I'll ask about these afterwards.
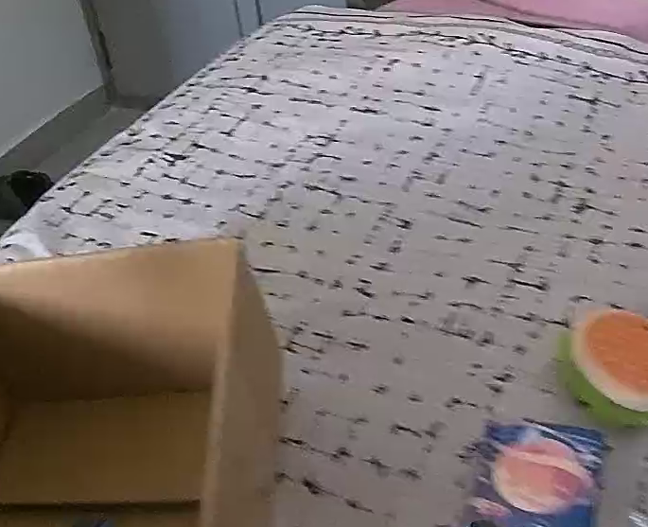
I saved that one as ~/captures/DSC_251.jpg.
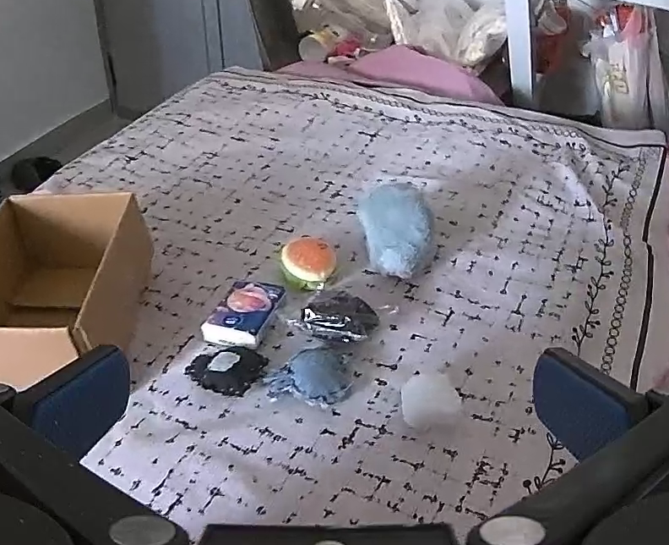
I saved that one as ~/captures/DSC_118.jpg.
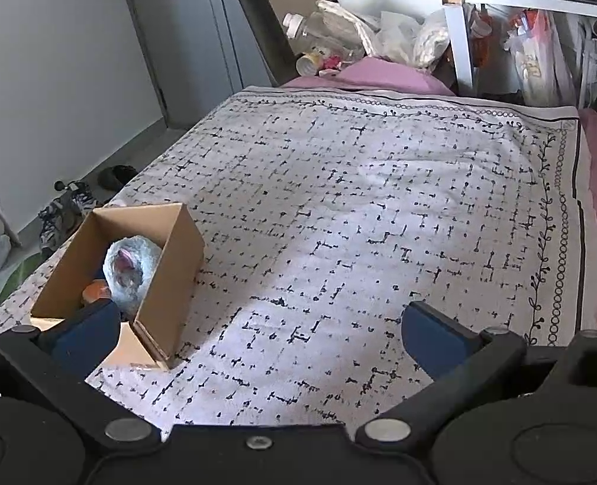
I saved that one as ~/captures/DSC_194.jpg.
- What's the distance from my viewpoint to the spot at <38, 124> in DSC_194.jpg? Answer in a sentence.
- From where the picture was taken, the spot at <38, 124> in DSC_194.jpg is about 141.8 centimeters away.
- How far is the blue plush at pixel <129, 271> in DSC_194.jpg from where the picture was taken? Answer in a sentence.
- The camera is separated from the blue plush at pixel <129, 271> in DSC_194.jpg by 48.0 centimeters.
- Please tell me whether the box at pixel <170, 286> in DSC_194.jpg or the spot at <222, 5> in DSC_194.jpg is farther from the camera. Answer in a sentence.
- Comparing the spot at <222, 5> in DSC_194.jpg and the box at pixel <170, 286> in DSC_194.jpg, the more distant object is the spot at <222, 5> in DSC_194.jpg.
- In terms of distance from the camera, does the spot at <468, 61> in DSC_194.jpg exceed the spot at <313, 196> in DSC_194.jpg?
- Yes
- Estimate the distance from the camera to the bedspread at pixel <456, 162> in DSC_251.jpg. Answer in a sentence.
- In camera coordinates, the bedspread at pixel <456, 162> in DSC_251.jpg has a depth of 50.2 centimeters.
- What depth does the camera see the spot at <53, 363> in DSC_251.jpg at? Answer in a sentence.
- From the lens, the spot at <53, 363> in DSC_251.jpg is about 34.3 centimeters away.
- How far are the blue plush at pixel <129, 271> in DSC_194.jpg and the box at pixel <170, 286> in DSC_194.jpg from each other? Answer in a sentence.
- The blue plush at pixel <129, 271> in DSC_194.jpg and the box at pixel <170, 286> in DSC_194.jpg are 5.0 centimeters apart.
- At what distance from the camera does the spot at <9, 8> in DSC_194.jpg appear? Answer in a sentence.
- Along the camera's viewing axis, the spot at <9, 8> in DSC_194.jpg is 114.8 centimeters out.
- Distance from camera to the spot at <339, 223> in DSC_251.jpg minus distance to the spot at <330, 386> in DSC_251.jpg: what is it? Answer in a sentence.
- The camera's distance to the spot at <339, 223> in DSC_251.jpg is greater than its distance to the spot at <330, 386> in DSC_251.jpg by 10.7 centimeters.
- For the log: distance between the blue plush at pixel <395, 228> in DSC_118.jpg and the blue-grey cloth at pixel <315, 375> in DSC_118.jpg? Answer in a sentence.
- In the real scene, the blue plush at pixel <395, 228> in DSC_118.jpg and the blue-grey cloth at pixel <315, 375> in DSC_118.jpg are separated by 16.5 centimeters, point to point.
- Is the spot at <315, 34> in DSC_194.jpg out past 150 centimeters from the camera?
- No
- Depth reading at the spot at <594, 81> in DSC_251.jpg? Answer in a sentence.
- The depth at the spot at <594, 81> in DSC_251.jpg is 57.8 centimeters.
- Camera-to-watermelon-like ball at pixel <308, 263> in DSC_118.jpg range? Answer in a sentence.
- Looking through the camera, the watermelon-like ball at pixel <308, 263> in DSC_118.jpg is about 60.4 centimeters away.
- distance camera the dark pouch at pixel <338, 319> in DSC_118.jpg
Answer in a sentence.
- The distance between the lens and the dark pouch at pixel <338, 319> in DSC_118.jpg is 52.7 centimeters.
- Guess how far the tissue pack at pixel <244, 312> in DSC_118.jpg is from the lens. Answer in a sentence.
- Judging by eye, the tissue pack at pixel <244, 312> in DSC_118.jpg is 55.8 centimeters from the camera.
